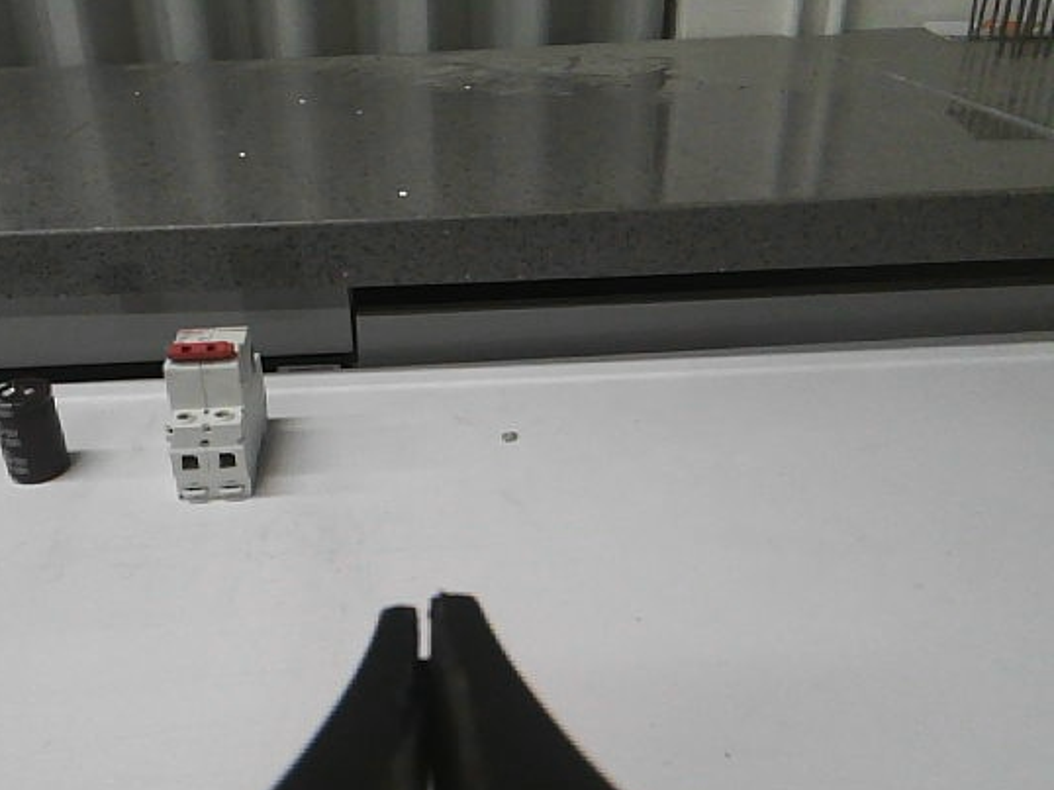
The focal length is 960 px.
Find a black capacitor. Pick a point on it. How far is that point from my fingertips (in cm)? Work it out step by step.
Where the fingertips would meet: at (445, 677), depth ≈ 11.7 cm
Black capacitor: at (24, 410), depth ≈ 46.7 cm
Ahead = object depth - fingertip depth = 46.7 - 11.7 = 35.0 cm
Right of the fingertips ≈ -19.4 cm
Down from the fingertips ≈ -3.3 cm
Straight-line distance = √(ahead² + right² + down²) = √(35.0² + (-19.4)² + (-3.3)²) = 40.2 cm
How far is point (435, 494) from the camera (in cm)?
46.5
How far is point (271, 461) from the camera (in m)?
0.50
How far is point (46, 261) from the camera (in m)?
0.53
